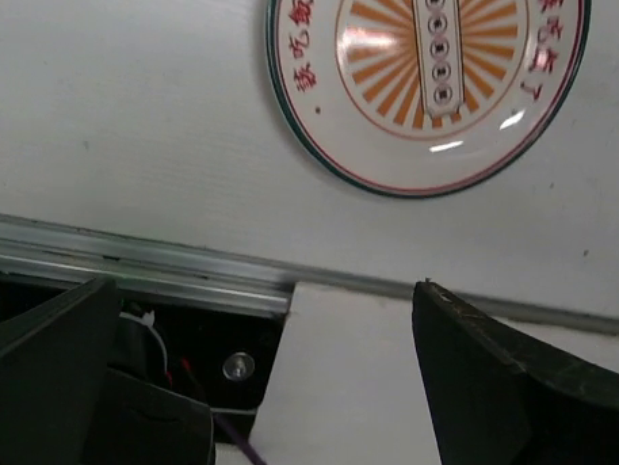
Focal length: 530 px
How far is the spot at x=23, y=236 located from the spot at x=174, y=3 in centimetres?

14.8 centimeters.

What's the camera's distance to the spot at x=23, y=236 in centimetres?

28.2 centimeters.

Work out how far the spot at x=407, y=313 is from the spot at x=44, y=400. (in centimetres)

27.6 centimeters.

Need to know the nearer one: the spot at x=174, y=3 or the spot at x=407, y=313.

The spot at x=174, y=3.

what's the real distance the spot at x=2, y=389 to the spot at x=314, y=381
(in centimetres)

28.1 centimeters.

Tell me the distance between the camera and the spot at x=314, y=381. (in centimetres)

35.4 centimeters.

Which would the camera see as farther away: the spot at x=310, y=277 or the spot at x=2, y=389?

The spot at x=310, y=277.

Say the depth of the spot at x=44, y=400. (in centimetres)

10.3 centimeters.

